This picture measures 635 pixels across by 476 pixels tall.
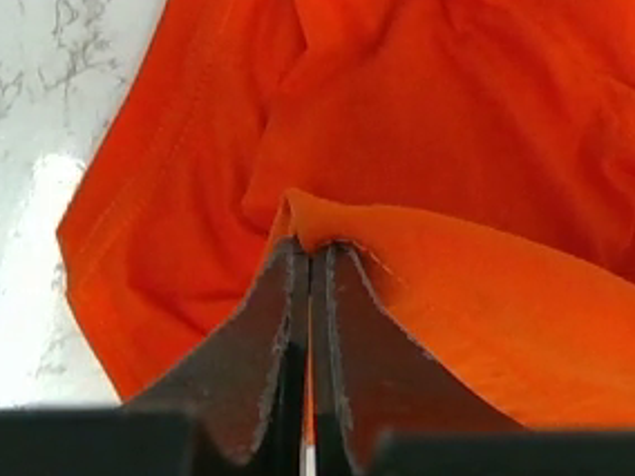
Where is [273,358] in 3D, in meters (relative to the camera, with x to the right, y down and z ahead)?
(-0.005, 0.013, 0.095)

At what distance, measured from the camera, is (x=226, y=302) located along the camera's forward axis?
0.335 meters

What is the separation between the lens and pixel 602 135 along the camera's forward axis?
0.339 metres

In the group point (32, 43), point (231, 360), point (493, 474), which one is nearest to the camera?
point (493, 474)

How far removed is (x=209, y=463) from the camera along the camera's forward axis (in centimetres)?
4.2

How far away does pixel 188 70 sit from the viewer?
0.328 meters

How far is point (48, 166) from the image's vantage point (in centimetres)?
33.2

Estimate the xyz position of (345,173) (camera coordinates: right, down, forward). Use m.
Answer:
(0.011, -0.025, 0.332)

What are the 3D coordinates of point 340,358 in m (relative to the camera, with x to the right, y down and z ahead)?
(0.002, 0.013, 0.095)

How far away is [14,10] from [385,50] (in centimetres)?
14.1

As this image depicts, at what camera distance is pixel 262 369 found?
0.301 feet

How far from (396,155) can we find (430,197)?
21mm

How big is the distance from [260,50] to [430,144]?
7.4 centimetres

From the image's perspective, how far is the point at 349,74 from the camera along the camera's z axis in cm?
32.9

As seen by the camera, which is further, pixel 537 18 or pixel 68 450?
pixel 537 18

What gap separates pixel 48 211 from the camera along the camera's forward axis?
33.4 cm

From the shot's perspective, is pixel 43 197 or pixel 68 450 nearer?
pixel 68 450

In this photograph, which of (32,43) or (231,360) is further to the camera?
(32,43)

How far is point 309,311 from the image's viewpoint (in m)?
0.112

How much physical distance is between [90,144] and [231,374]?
259mm

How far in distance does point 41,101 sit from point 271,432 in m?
0.283

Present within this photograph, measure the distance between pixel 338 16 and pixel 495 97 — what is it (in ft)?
0.226

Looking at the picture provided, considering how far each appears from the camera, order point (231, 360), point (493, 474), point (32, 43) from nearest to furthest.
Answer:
1. point (493, 474)
2. point (231, 360)
3. point (32, 43)
